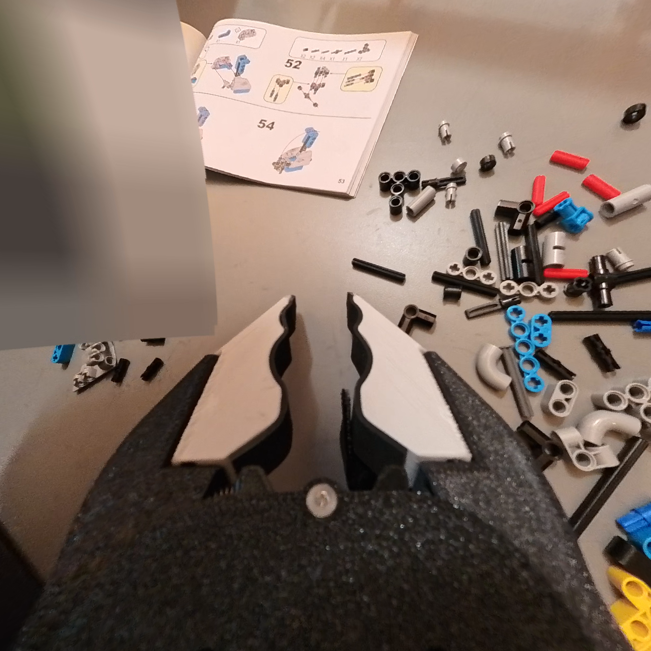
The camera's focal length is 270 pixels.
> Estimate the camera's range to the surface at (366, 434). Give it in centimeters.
Roughly 7.0 centimeters.
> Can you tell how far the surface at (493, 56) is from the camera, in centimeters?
It's about 16.6 centimeters away.
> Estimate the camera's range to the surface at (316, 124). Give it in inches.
About 7.4 inches from the camera.
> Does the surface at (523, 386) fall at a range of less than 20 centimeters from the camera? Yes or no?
yes
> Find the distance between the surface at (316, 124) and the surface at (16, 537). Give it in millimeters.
About 341 millimeters.
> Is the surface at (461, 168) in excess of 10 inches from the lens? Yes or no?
no
